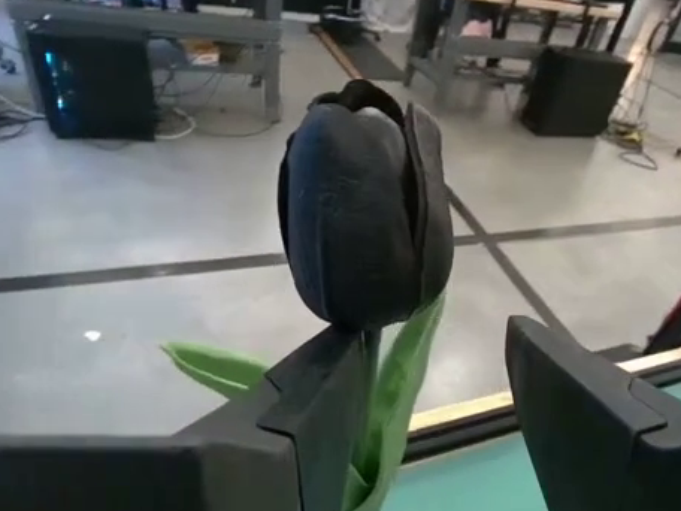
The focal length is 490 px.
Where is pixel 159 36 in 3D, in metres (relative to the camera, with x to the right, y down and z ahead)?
(-0.918, -1.118, 2.579)

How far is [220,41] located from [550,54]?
216.4 centimetres

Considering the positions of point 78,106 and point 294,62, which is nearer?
point 78,106

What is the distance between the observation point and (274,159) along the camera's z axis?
2666 mm

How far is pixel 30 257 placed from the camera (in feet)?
6.14

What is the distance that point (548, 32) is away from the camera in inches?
129.07

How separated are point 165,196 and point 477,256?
1.44 m

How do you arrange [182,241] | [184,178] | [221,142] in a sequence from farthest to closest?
[221,142], [184,178], [182,241]

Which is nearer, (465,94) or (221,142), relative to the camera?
(221,142)

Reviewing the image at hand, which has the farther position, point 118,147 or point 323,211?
point 118,147

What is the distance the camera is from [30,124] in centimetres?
267.1

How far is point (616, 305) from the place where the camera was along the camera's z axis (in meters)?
1.98

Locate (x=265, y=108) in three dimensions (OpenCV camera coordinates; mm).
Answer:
(-468, -932, 3140)

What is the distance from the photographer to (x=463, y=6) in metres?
3.14

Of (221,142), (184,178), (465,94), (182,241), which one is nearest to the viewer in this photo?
(182,241)

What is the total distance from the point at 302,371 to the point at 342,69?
418.6 centimetres

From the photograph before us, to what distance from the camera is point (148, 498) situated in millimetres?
37

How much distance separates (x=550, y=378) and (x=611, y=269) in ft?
8.05

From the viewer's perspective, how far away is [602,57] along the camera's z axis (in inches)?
122.76

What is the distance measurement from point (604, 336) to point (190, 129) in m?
2.36

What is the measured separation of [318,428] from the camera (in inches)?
2.61

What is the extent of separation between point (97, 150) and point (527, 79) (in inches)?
112.28

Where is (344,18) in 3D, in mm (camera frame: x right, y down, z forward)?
(42, -2170, 4449)
